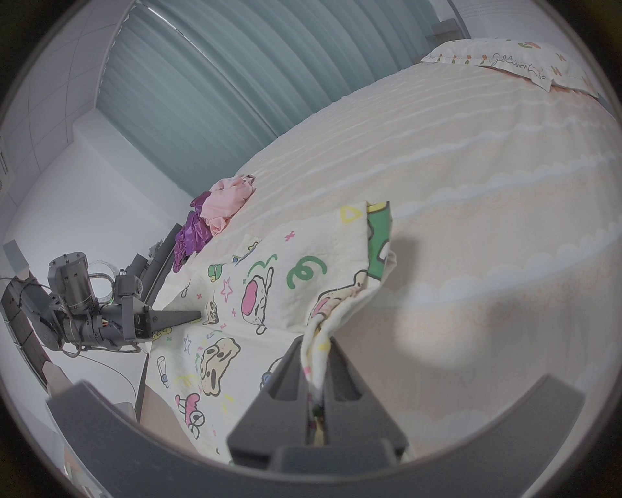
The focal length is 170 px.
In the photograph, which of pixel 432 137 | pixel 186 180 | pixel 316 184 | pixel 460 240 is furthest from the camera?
pixel 186 180

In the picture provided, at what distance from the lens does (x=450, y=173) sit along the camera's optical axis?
118mm

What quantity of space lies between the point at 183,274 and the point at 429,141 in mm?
707

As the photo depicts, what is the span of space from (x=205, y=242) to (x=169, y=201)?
7.189ft

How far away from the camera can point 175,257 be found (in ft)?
1.88

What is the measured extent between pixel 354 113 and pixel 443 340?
56.2 centimetres

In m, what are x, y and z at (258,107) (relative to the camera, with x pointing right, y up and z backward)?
(-0.448, 1.216, -1.132)

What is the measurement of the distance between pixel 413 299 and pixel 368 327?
33mm

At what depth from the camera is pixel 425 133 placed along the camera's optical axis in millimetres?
168

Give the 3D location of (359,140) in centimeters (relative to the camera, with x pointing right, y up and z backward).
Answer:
(8.6, 19.2, -25.9)

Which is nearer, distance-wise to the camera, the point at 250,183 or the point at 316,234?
the point at 316,234

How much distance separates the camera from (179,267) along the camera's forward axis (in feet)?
1.94

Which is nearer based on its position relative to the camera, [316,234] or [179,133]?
[316,234]

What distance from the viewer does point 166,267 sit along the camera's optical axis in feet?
5.56

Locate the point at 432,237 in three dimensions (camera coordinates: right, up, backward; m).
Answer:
(0.087, 0.009, -0.104)

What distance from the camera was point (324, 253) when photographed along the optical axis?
3.52 inches

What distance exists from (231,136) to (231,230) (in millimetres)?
1550

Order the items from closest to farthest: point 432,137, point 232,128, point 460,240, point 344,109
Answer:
1. point 460,240
2. point 432,137
3. point 344,109
4. point 232,128

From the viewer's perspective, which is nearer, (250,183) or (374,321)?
(374,321)

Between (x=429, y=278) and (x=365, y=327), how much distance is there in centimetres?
5.1

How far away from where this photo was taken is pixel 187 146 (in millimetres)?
1435

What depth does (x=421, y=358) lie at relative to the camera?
6.8 cm

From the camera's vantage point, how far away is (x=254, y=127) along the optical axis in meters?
1.28
